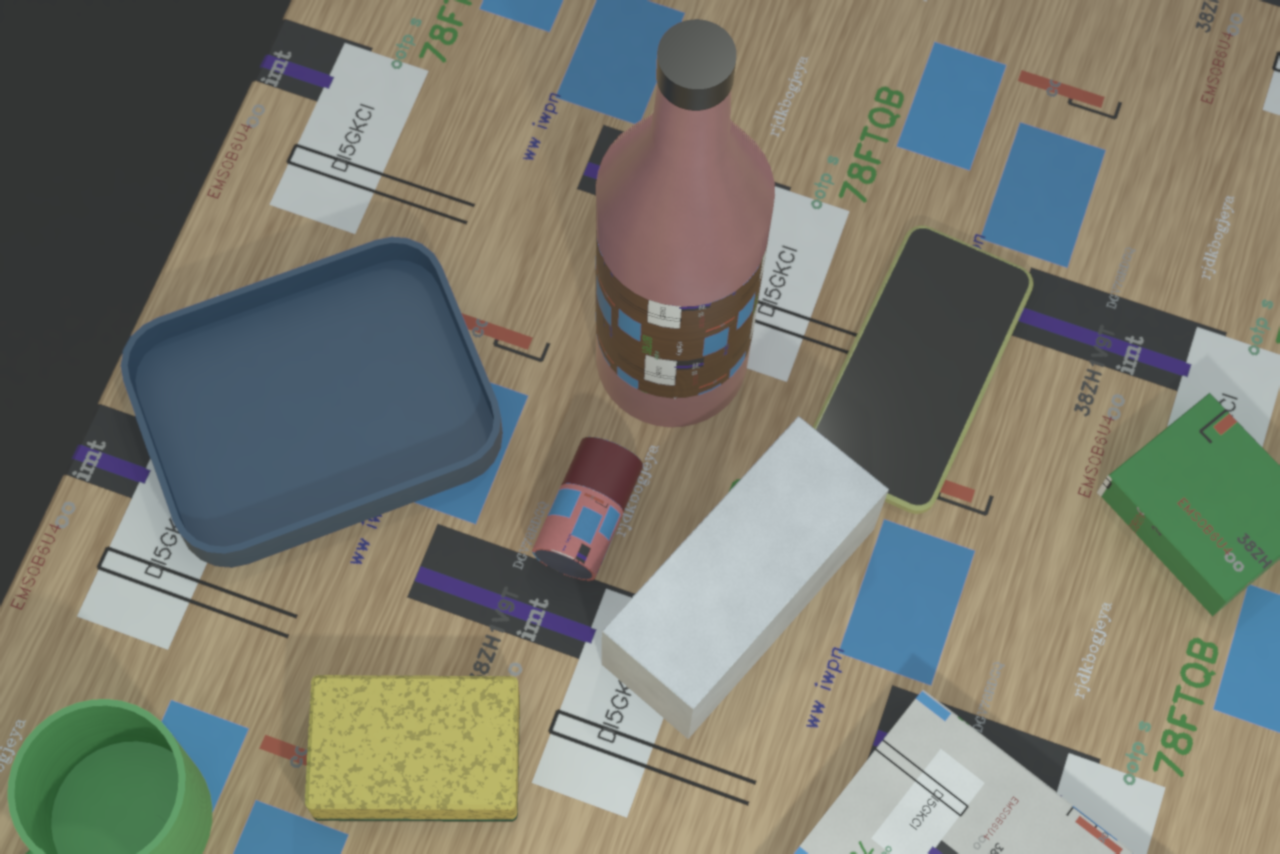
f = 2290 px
How much distance lies between the phone at column 923, row 363 and the surface at column 685, row 144, point to point?
1) 60.0cm
2) 27.9cm
Answer:
2) 27.9cm
Ranking the bottle at column 681, row 240 and the phone at column 923, row 363 by distance from the camera, which comes out farther?
1) the phone
2) the bottle
Answer:
1) the phone
What's the depth of the surface at column 980, row 743 in this frame?
1) 186.5cm
2) 104.7cm
Answer:
2) 104.7cm
Tell me the distance between the camera and the box at column 1203, row 502.
1) 60.4cm
2) 197.4cm
3) 356.8cm
4) 109.2cm
Answer:
4) 109.2cm
